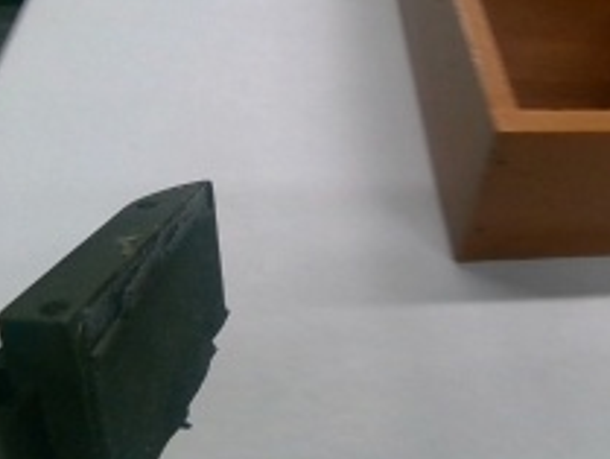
closer to viewer pixel (605, 252) vs pixel (348, 89)	Pixel (605, 252)
pixel (313, 92) depth value	212 millimeters
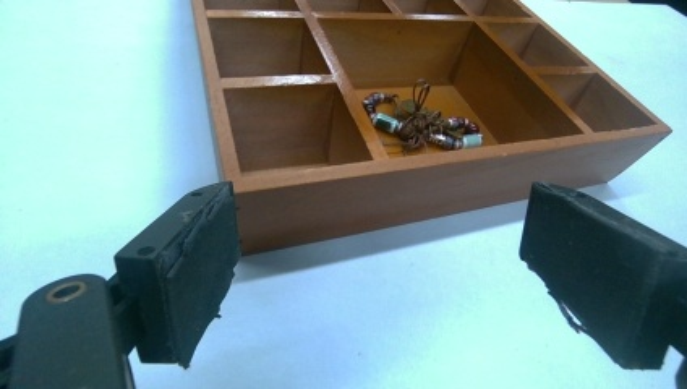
closer to viewer pixel (491, 180) vs pixel (632, 62)	Pixel (491, 180)
pixel (336, 328) depth value	154 millimeters
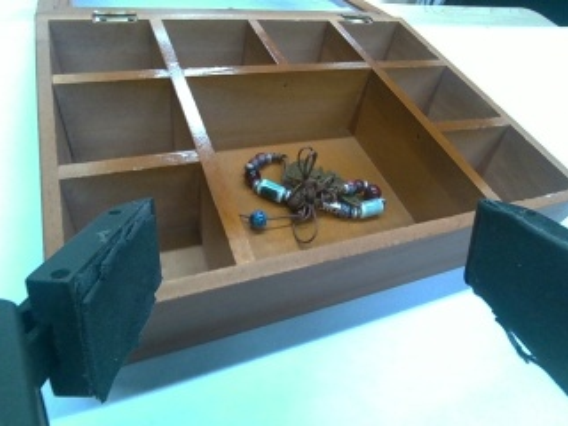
closer to viewer pixel (336, 245) vs pixel (245, 226)	Pixel (336, 245)
pixel (418, 302) depth value	201 millimeters
